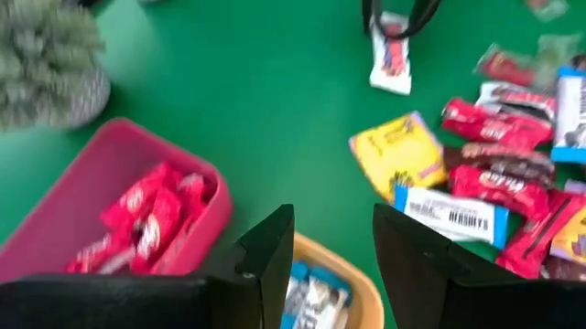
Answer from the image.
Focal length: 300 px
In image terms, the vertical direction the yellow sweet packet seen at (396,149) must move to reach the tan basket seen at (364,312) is down.
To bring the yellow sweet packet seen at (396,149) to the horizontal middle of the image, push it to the left.
